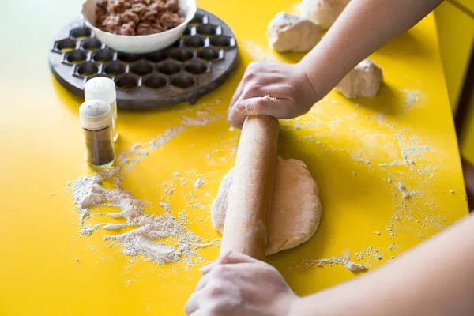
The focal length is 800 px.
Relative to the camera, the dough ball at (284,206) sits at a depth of 91.4 cm.
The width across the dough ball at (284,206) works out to 12.4 cm.
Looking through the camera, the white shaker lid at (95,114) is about 91.5 cm away.
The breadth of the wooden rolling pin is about 4.5 cm.
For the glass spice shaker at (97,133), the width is 3.4 cm.
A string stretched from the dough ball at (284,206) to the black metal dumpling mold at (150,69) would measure 30.1 cm.
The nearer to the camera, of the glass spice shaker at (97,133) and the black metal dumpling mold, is the glass spice shaker.
